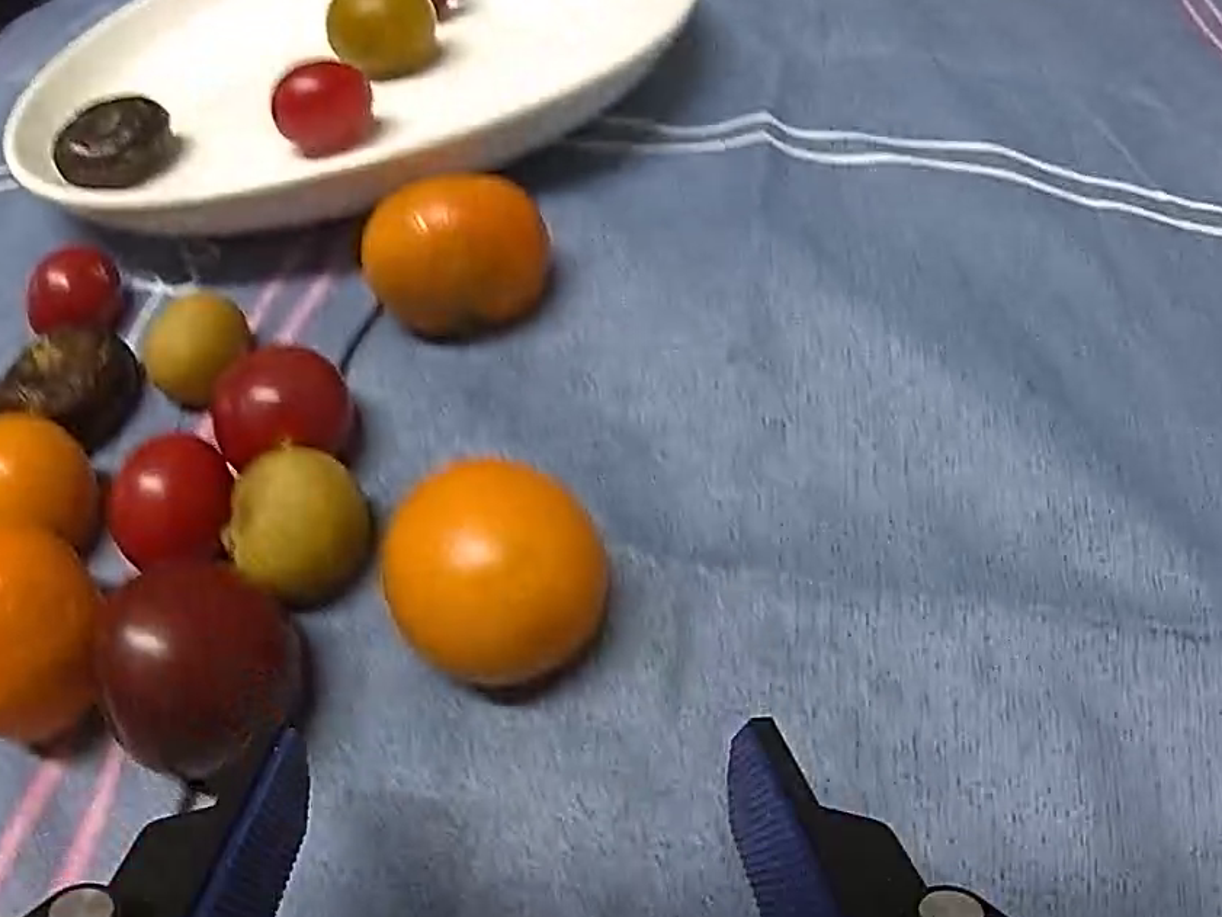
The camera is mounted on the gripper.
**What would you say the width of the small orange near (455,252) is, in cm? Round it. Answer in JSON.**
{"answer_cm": 4}

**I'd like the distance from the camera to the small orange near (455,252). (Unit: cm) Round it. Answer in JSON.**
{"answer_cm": 19}

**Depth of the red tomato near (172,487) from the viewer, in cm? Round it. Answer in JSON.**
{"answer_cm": 17}

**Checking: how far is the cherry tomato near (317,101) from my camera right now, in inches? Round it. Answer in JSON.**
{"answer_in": 10}

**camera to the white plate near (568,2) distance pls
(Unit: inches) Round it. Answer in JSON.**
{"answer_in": 12}

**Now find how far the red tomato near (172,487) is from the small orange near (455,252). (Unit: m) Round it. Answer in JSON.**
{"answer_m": 0.08}

